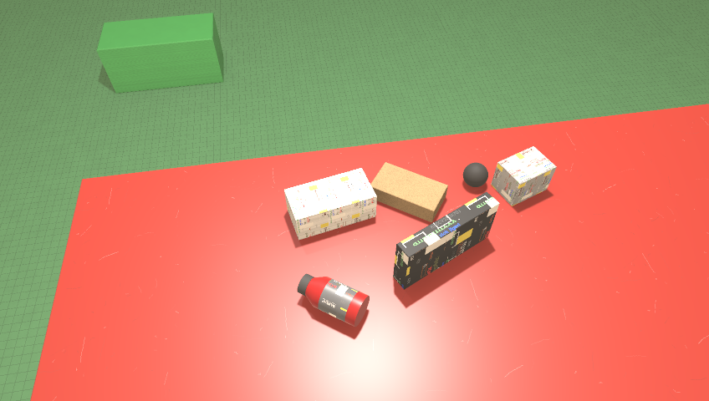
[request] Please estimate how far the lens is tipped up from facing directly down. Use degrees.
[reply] 39
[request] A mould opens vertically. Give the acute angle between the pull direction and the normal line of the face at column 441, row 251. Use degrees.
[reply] 90
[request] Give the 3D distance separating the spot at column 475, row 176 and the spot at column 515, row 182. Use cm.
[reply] 7
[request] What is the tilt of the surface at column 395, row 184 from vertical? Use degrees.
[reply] 90
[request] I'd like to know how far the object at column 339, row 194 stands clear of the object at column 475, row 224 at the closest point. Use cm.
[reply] 11
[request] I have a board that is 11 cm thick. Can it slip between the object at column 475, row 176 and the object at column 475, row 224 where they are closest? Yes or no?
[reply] no
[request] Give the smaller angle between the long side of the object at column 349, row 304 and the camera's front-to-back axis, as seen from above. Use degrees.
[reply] 62
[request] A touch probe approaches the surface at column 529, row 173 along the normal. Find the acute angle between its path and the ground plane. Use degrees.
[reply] 89
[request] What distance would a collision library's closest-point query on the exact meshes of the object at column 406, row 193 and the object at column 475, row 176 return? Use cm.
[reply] 4
